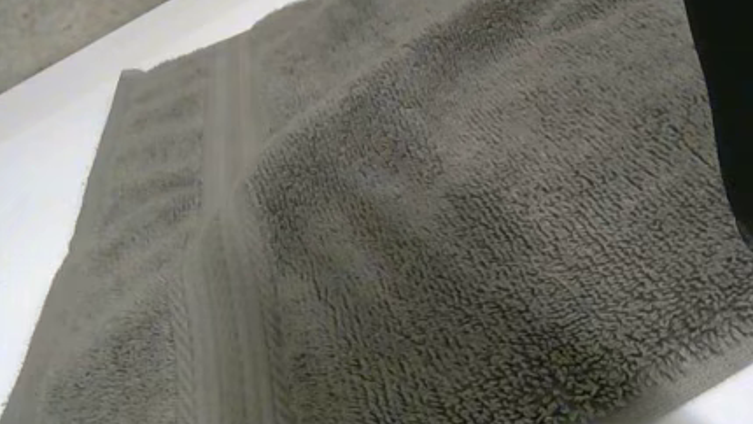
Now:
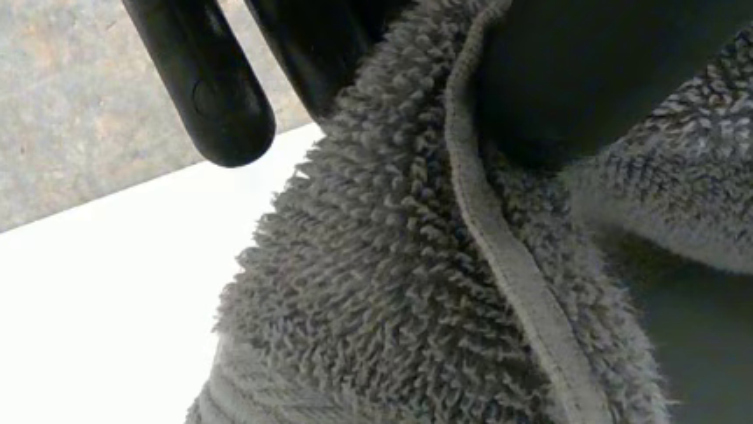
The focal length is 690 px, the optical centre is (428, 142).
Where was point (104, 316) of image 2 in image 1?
out of view
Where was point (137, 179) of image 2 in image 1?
out of view
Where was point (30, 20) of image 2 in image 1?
out of view
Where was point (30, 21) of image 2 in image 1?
out of view
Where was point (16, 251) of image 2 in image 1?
out of view
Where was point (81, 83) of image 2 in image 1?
out of view
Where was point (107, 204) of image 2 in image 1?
out of view
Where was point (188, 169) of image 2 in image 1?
out of view
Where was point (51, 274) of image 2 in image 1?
out of view
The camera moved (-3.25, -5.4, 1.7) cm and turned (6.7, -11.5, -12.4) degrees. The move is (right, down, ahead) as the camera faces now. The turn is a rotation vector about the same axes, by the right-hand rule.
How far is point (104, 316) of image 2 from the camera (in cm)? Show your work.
In image 1: out of view, so can't triangulate
Depth by eye: about 44.6 cm
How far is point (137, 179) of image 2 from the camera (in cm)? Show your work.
In image 1: out of view, so can't triangulate
Depth by eye: about 66.6 cm
